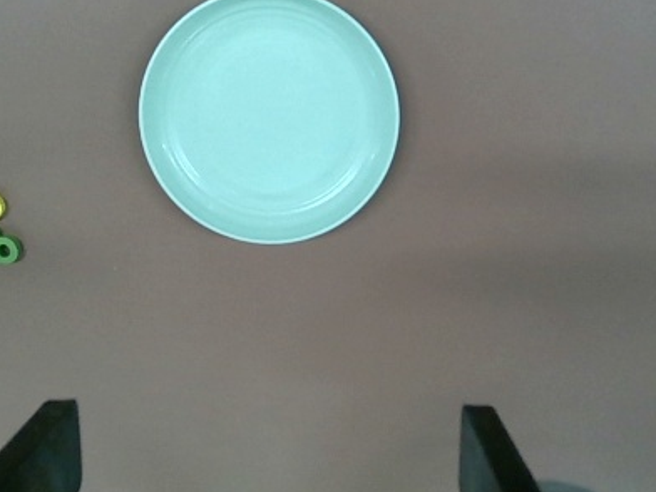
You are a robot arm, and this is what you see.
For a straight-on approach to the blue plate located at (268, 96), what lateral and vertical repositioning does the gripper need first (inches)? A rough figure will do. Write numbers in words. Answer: left one inch and up three inches
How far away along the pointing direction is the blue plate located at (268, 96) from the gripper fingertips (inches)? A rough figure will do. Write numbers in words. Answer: fourteen inches
